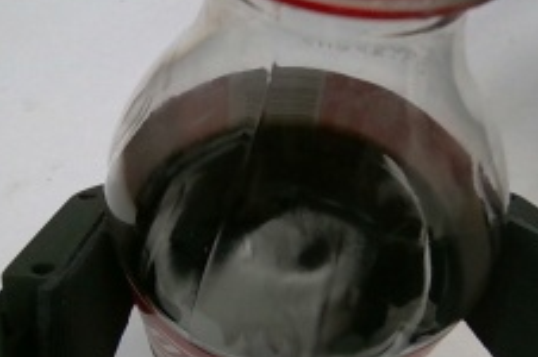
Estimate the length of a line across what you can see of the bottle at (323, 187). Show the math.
True size ≈ 6.4 cm
Endpoints: (110, 163), (503, 208)
Size in pixels = √((503 − 110)² + (208 − 163)²) = 396 px
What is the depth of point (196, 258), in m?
0.073
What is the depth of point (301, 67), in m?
0.064
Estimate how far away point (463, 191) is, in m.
0.074
